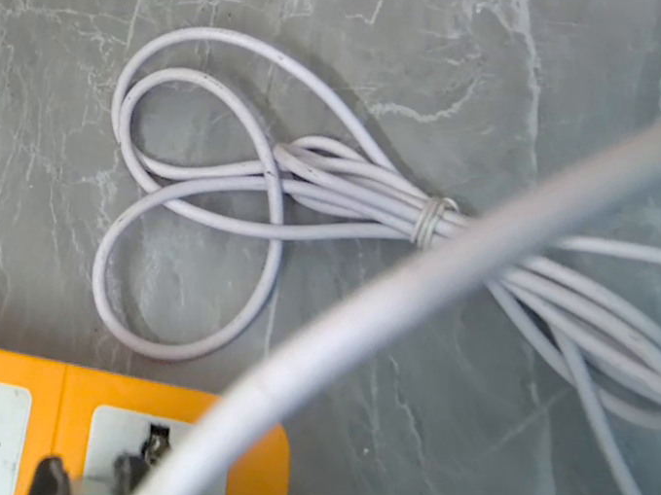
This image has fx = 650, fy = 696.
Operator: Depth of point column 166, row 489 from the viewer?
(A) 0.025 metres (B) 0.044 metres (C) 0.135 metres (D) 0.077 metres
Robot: (D) 0.077 metres
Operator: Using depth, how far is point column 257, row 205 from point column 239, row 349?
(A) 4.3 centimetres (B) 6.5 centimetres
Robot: (A) 4.3 centimetres
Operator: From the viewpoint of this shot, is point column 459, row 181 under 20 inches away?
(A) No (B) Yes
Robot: (B) Yes
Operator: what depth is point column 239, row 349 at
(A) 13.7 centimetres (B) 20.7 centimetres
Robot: (B) 20.7 centimetres
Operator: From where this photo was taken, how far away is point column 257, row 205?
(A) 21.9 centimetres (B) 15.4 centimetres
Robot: (A) 21.9 centimetres
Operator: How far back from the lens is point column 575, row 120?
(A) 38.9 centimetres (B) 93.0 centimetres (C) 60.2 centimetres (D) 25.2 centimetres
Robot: (D) 25.2 centimetres
